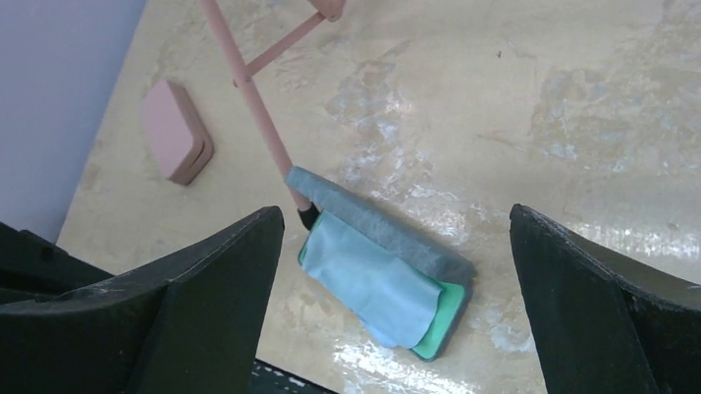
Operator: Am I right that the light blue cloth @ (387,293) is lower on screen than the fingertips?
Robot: yes
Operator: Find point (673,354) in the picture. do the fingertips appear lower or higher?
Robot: higher
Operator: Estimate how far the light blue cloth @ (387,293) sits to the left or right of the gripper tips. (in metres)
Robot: left by 0.006 m
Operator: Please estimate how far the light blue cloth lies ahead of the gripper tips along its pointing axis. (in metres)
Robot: 0.085 m
